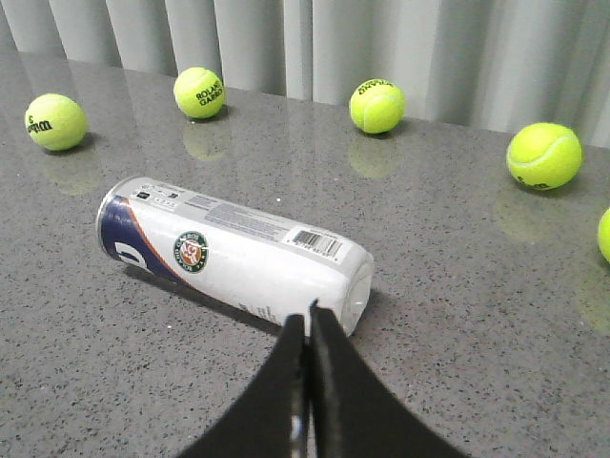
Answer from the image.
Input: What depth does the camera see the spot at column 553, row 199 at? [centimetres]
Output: 48.2 centimetres.
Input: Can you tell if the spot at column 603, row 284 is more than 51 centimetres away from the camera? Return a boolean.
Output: False
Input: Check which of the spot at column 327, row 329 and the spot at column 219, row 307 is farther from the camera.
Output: The spot at column 219, row 307.
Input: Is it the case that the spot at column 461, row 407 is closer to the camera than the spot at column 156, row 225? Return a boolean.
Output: True
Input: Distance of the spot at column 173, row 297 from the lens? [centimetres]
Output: 37.4 centimetres.
